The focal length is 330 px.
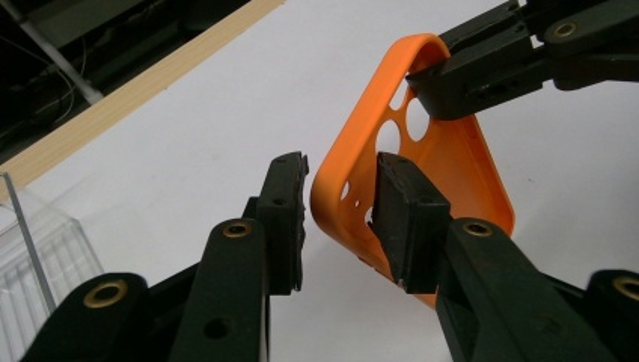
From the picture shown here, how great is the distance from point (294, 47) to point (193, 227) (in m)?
0.248

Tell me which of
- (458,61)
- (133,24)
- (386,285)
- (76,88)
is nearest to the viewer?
(458,61)

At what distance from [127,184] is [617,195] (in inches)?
16.32

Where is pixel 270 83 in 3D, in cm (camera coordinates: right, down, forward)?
(-5.5, -11.0, 36.9)

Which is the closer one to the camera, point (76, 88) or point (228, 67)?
point (228, 67)

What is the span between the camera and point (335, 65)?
0.369 m

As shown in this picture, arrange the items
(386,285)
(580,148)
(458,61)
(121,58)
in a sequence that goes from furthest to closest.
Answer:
(121,58) > (580,148) > (386,285) > (458,61)

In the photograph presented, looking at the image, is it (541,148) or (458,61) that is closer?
(458,61)

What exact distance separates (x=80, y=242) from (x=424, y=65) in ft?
1.045

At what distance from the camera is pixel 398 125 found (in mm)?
123

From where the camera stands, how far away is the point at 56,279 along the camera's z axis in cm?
27.1

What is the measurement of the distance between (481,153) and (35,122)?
1885mm

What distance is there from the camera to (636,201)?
0.761ft

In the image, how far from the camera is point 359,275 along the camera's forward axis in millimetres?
235

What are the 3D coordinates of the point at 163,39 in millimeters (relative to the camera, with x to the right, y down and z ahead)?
(-816, -743, 1706)

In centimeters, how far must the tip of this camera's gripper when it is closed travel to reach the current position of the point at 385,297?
14.1

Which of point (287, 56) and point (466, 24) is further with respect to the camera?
point (287, 56)

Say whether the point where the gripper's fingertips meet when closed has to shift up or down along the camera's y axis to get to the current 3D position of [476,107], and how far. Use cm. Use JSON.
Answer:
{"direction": "up", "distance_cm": 2.8}

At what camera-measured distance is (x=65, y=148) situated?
0.395 m

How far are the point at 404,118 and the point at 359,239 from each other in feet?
0.162

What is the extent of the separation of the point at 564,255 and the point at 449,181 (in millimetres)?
136

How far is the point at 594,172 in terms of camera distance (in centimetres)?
24.9

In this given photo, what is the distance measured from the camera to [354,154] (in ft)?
0.319

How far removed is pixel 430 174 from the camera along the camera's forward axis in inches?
5.47

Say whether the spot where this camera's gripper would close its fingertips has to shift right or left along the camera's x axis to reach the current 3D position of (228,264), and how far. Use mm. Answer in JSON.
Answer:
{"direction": "left", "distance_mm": 27}

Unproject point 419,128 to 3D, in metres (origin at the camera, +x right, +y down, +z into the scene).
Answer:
(0.092, -0.048, 0.299)

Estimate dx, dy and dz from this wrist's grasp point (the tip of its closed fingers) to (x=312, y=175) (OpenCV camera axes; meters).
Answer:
(-0.015, -0.007, 0.177)
